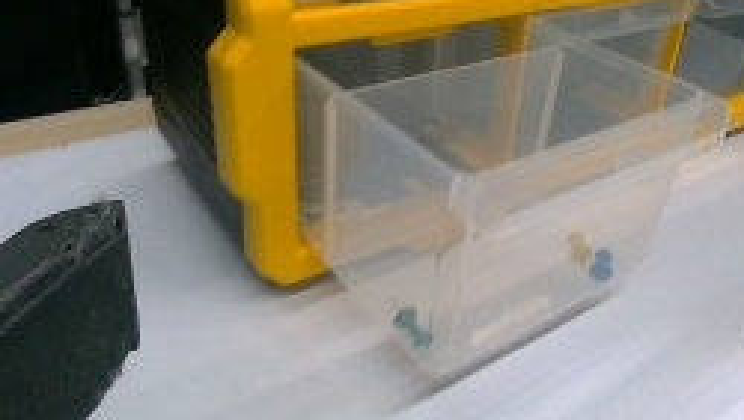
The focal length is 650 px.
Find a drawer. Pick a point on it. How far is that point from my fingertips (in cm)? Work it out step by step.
Where the fingertips would meet: pixel (448, 224), depth ~ 11.4 cm
Drawer: pixel (507, 195), depth ~ 17.5 cm
Ahead = object depth - fingertip depth = 17.5 - 11.4 = 6.1 cm
Right of the fingertips ~ 2.1 cm
Down from the fingertips ~ -0.4 cm
Total distance = sqrt(ahead**2 + right**2 + down**2) = sqrt(6.1**2 + 2.1**2 + (-0.4)**2) = 6.5 cm
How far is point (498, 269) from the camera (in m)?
0.203
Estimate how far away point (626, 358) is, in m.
0.259
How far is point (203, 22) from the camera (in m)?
0.244
